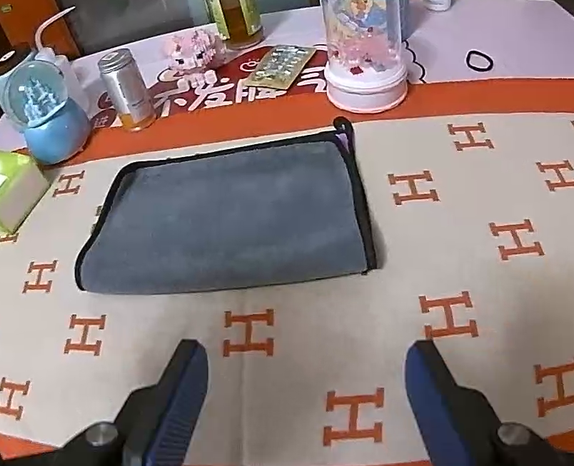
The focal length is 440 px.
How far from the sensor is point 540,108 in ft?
1.580

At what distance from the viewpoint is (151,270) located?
1.349 ft

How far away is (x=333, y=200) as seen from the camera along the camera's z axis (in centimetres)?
43.1

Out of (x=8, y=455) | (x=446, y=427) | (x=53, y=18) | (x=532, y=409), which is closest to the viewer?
(x=446, y=427)

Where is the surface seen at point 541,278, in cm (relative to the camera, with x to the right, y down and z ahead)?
(23.3, 4.2, 35.1)

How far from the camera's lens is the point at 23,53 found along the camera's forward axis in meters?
0.584

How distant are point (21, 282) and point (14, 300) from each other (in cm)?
2.5

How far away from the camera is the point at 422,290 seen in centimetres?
37.0

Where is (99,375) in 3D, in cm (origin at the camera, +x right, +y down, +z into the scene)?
(-17.8, 13.3, 37.1)

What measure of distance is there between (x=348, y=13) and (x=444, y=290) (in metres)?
0.311

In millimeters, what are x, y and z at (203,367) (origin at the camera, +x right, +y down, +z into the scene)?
(-24, 39, 121)

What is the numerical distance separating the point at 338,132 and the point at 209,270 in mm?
217

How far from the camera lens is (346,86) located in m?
0.501

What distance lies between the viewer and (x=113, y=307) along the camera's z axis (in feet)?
1.358

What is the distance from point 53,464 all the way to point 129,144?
552 millimetres

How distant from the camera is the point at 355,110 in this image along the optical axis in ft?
1.708

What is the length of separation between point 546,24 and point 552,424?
67.3 cm

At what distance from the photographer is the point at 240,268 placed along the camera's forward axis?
1.307 ft

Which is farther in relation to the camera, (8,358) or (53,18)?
(53,18)

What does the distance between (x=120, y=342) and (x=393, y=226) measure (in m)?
0.287

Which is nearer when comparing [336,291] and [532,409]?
[532,409]

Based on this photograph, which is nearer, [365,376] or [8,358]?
[365,376]

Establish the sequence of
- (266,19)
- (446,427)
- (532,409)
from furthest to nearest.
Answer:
1. (266,19)
2. (532,409)
3. (446,427)
